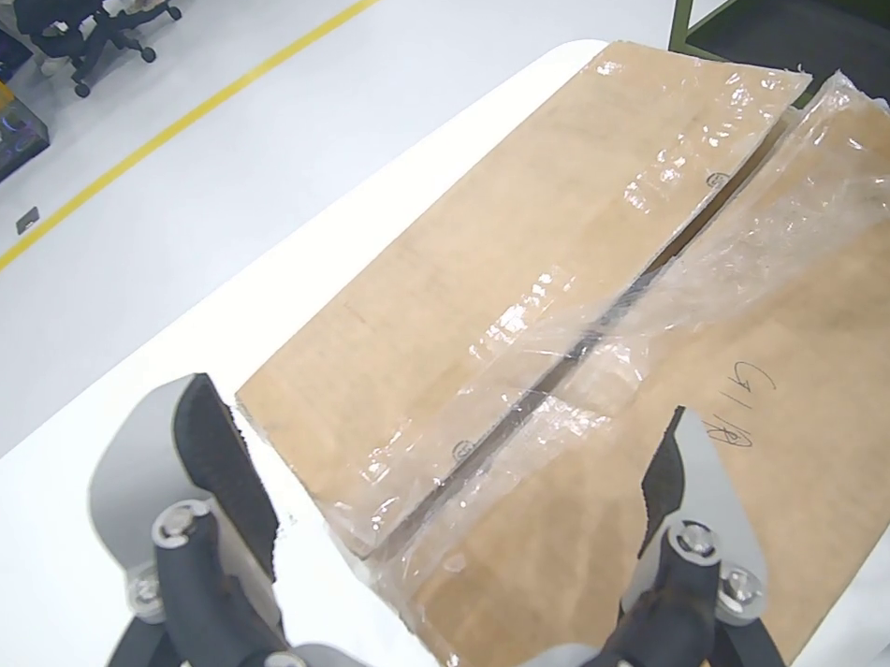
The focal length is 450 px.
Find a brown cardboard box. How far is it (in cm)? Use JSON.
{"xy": [831, 323], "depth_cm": 17.7}
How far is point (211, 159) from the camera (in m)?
1.641
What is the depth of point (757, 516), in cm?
15.7
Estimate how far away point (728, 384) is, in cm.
17.6
